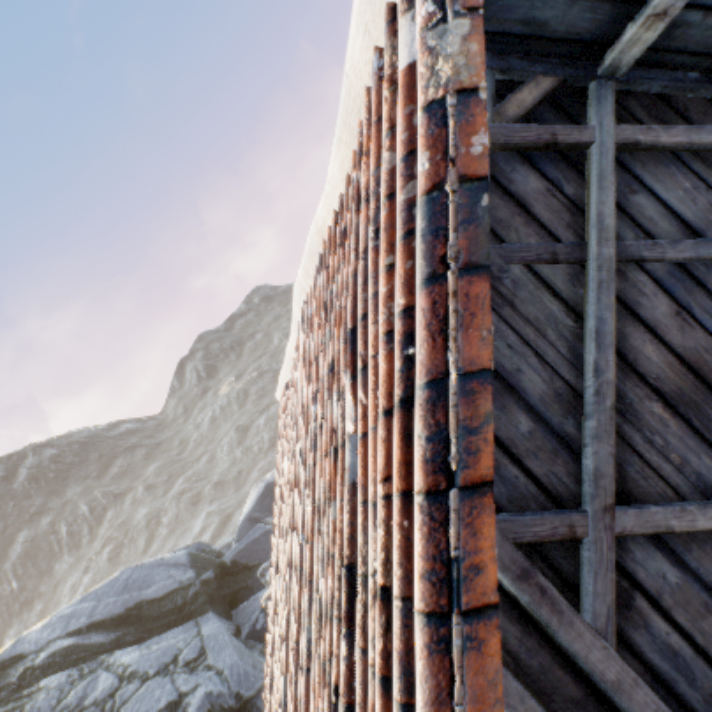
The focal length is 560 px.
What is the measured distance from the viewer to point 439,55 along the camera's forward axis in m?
1.33

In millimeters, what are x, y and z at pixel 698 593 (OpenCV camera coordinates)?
(1030, 725, 1804)

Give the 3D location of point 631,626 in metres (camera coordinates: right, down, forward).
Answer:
(0.81, 0.81, 1.74)

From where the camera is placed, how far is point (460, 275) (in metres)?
1.19

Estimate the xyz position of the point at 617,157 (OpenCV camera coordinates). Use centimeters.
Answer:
(94, -72, 218)

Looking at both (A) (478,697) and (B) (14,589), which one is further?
(B) (14,589)

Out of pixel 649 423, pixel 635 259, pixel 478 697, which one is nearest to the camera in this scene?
pixel 478 697

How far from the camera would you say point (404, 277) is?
1.42 metres

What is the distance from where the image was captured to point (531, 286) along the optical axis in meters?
1.98

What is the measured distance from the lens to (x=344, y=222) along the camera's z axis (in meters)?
2.68

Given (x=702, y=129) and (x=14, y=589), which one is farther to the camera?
(x=14, y=589)

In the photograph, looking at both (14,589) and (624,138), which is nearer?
(624,138)

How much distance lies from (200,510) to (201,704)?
51029mm

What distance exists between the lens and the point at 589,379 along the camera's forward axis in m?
1.90

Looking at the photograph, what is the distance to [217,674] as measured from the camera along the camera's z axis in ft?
47.9

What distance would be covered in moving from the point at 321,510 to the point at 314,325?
141 cm

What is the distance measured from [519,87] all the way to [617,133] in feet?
1.28

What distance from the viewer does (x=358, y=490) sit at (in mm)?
1829

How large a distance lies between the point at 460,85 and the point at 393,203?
0.42 metres

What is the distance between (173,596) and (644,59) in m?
21.1

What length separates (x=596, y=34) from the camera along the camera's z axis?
2.09m

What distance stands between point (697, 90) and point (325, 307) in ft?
6.05

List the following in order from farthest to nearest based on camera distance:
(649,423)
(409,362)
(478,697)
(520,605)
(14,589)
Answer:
(14,589), (649,423), (520,605), (409,362), (478,697)
